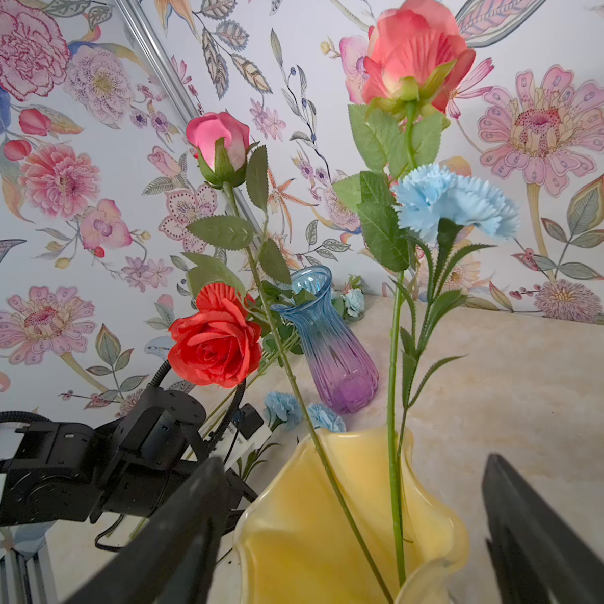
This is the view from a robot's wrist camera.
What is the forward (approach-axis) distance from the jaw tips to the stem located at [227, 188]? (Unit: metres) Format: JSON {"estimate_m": 0.237}
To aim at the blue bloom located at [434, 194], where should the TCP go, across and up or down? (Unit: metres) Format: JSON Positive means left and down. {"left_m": -0.043, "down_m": -0.046}
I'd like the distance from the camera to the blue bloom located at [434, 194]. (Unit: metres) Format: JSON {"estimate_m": 0.188}
